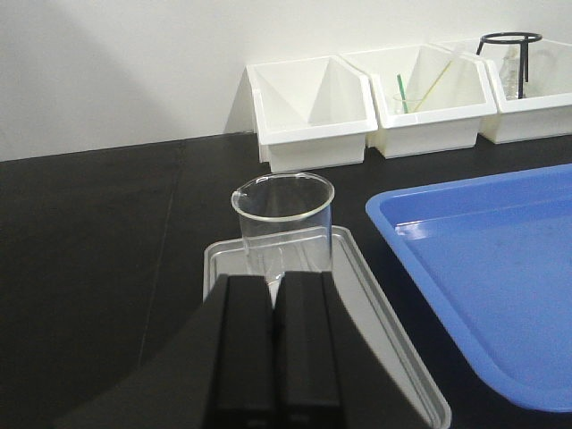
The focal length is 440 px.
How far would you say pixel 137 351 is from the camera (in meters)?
0.34

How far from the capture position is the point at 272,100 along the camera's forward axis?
0.76m

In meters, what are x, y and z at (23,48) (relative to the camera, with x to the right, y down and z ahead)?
(-0.397, -0.234, 0.694)

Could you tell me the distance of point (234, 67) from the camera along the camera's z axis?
29.29 inches

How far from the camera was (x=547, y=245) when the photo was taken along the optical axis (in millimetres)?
408

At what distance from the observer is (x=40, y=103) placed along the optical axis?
0.73 meters

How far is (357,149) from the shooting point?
602 millimetres

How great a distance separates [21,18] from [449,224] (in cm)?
67.6

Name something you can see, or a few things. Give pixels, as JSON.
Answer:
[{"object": "clear beaker", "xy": [284, 220]}]

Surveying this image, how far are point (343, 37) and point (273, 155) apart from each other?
0.942 feet

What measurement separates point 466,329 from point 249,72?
51.9 centimetres

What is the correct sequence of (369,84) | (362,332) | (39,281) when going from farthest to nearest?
(369,84) → (39,281) → (362,332)

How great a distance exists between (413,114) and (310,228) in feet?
1.09

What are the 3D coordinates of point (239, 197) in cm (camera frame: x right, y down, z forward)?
(-3.0, 0.0, 34.4)

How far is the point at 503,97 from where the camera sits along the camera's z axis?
58.8cm

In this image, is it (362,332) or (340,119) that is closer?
(362,332)

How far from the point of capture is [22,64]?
704mm

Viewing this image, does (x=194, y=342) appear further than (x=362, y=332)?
No
